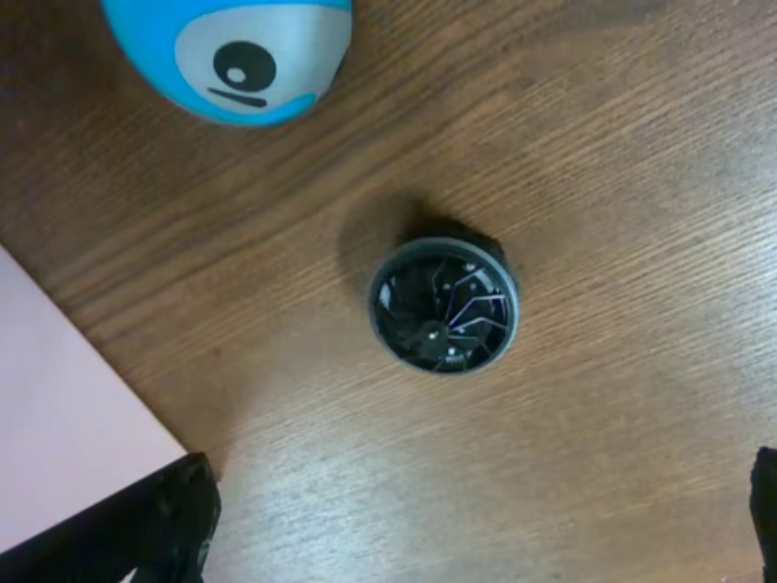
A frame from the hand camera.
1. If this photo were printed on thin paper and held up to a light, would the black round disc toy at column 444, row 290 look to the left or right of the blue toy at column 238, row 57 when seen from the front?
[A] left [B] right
B
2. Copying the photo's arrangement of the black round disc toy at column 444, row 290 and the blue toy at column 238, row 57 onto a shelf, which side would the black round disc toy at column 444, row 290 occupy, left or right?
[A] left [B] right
B
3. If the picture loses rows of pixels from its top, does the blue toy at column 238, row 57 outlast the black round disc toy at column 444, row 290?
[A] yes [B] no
B
